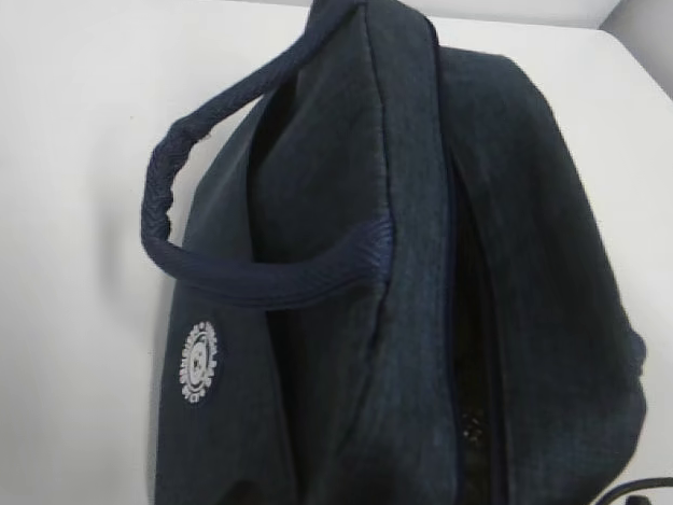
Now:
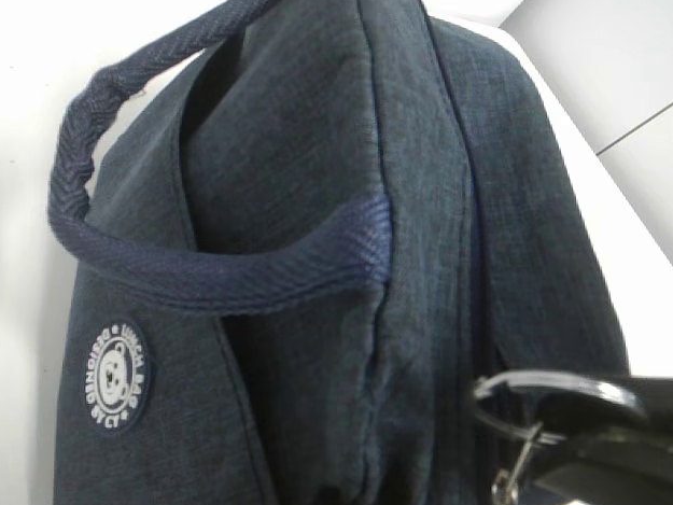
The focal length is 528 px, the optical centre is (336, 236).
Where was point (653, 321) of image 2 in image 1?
out of view
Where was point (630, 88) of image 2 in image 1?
out of view
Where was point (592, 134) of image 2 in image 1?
out of view
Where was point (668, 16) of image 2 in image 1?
out of view
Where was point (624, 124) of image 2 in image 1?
out of view
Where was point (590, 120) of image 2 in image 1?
out of view
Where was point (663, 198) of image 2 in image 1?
out of view
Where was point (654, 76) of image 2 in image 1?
out of view
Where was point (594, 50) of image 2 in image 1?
out of view
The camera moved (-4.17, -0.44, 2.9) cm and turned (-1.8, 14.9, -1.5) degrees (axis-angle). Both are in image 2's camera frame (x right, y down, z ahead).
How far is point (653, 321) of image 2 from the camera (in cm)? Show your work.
In image 1: out of view, so can't triangulate
Estimated depth ≈ 54.7 cm
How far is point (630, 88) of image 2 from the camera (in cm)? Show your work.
In image 1: out of view, so can't triangulate
Estimated depth ≈ 69.1 cm
